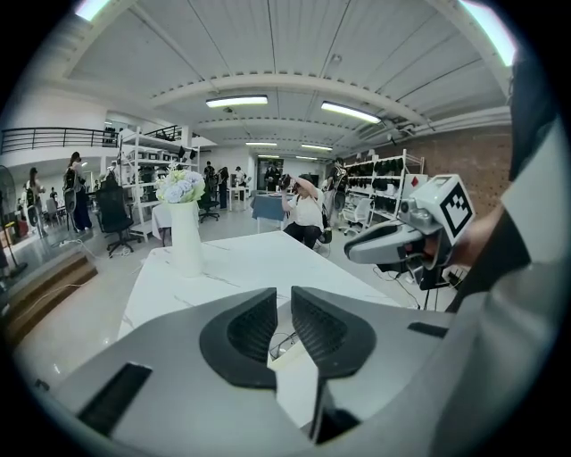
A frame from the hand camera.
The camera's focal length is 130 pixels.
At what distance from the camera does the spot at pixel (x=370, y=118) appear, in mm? 1907mm
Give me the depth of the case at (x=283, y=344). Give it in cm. 21.0cm
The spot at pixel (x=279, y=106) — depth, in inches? 104.9in
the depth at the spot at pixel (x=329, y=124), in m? 3.413m
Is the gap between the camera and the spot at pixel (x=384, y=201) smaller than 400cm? yes
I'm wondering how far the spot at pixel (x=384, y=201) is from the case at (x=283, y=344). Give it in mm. 3494mm
